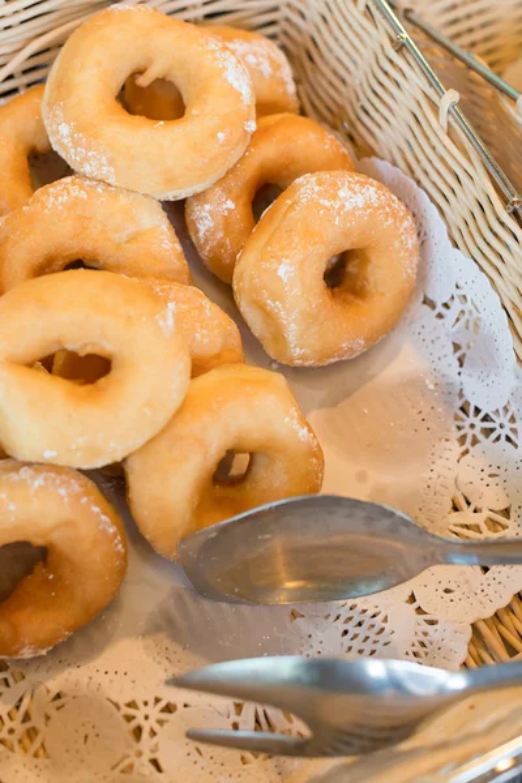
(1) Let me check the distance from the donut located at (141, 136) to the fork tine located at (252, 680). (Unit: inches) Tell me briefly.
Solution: approx 9.0 inches
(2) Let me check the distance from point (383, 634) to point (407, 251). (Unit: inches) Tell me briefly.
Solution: approx 6.7 inches
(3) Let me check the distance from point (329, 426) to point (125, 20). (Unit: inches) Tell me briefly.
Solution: approx 7.9 inches
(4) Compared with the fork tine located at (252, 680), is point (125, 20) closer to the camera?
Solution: No
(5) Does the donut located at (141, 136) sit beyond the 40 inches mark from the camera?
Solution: No
